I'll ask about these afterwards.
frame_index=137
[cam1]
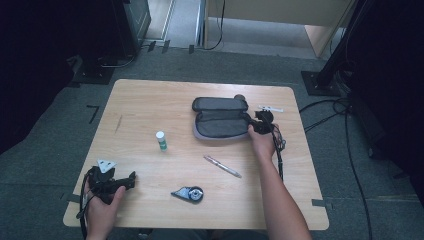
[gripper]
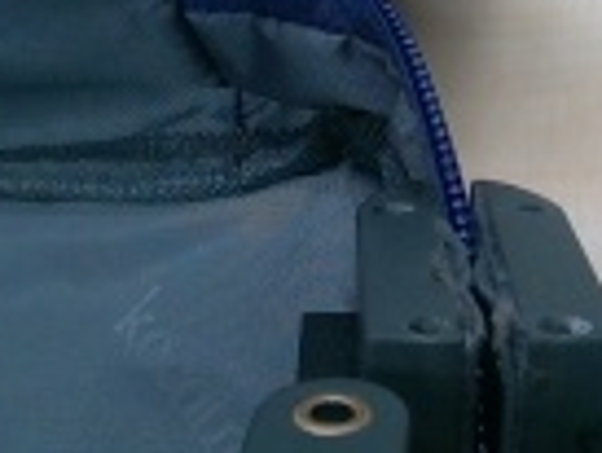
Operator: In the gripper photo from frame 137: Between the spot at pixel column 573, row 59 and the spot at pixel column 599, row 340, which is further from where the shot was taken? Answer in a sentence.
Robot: Of the spot at pixel column 599, row 340 and the spot at pixel column 573, row 59, the more distant from the viewpoint is the spot at pixel column 573, row 59.
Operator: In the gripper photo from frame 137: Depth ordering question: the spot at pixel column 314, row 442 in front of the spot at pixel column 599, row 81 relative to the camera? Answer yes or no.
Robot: Yes.
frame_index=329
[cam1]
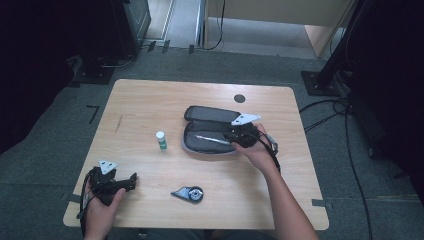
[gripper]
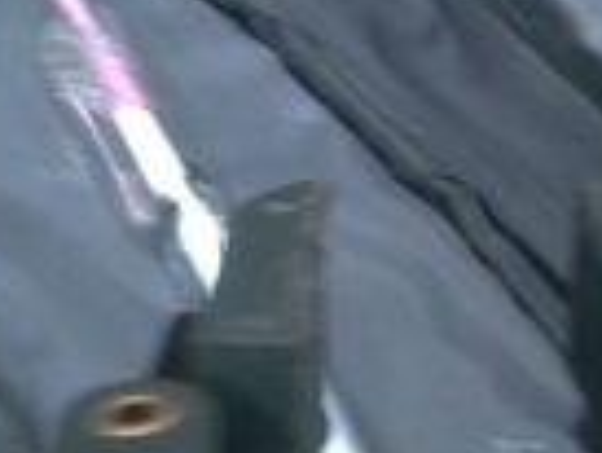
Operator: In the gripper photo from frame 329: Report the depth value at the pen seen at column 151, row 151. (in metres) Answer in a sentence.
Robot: The distance between the lens and the pen seen at column 151, row 151 is 0.184 m.
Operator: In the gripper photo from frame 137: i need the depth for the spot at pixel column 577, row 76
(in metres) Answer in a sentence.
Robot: The spot at pixel column 577, row 76 appears at a camera distance of 0.144 m.
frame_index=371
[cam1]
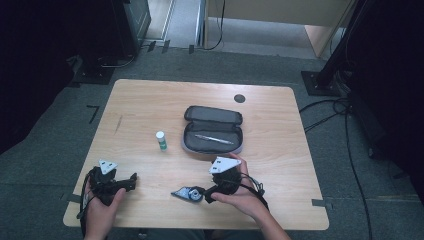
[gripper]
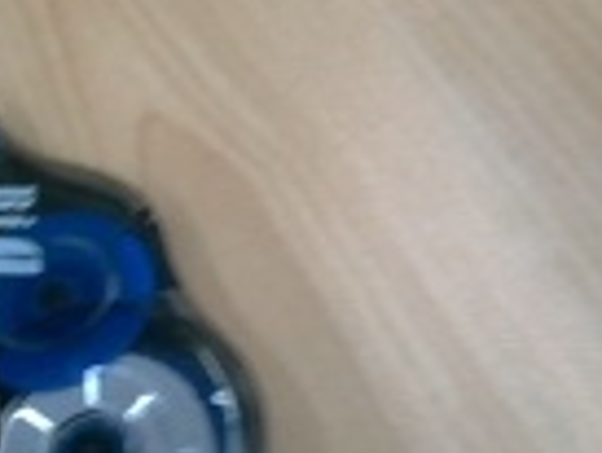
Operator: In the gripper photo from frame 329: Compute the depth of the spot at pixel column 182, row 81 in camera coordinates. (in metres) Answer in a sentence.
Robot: The spot at pixel column 182, row 81 appears at a camera distance of 0.194 m.
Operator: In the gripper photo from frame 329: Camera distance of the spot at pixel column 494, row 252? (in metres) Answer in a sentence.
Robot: The camera is separated from the spot at pixel column 494, row 252 by 0.172 m.
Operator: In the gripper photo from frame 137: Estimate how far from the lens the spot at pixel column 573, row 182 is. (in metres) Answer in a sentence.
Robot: The z-distance from the camera to the spot at pixel column 573, row 182 is 0.136 m.
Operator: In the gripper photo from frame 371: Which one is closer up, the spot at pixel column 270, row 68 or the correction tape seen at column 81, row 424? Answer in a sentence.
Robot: Between the spot at pixel column 270, row 68 and the correction tape seen at column 81, row 424, the one that comes first in depth is the correction tape seen at column 81, row 424.
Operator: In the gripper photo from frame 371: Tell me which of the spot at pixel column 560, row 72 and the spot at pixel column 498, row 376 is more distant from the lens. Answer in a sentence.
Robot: Of the spot at pixel column 560, row 72 and the spot at pixel column 498, row 376, the more distant from the viewpoint is the spot at pixel column 560, row 72.
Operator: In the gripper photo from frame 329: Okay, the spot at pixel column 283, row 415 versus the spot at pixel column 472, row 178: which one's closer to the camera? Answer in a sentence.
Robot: When the spot at pixel column 283, row 415 and the spot at pixel column 472, row 178 are compared by distance to the camera, the closer is the spot at pixel column 283, row 415.
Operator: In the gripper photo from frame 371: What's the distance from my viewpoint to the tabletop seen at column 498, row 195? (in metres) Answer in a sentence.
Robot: The tabletop seen at column 498, row 195 is at a depth of 0.170 m.
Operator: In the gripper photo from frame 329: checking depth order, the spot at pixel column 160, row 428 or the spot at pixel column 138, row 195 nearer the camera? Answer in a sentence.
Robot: From the camera's viewpoint, the closer of the spot at pixel column 160, row 428 and the spot at pixel column 138, row 195 is the spot at pixel column 160, row 428.
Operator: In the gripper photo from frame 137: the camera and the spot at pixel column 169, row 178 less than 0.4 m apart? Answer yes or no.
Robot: Yes.
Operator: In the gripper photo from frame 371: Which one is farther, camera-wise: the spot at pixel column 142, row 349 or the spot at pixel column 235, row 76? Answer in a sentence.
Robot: Of the spot at pixel column 142, row 349 and the spot at pixel column 235, row 76, the one sitting further away is the spot at pixel column 235, row 76.
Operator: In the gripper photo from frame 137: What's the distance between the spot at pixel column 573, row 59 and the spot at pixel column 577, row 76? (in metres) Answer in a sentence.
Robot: The distance from the spot at pixel column 573, row 59 to the spot at pixel column 577, row 76 is 0.003 m.
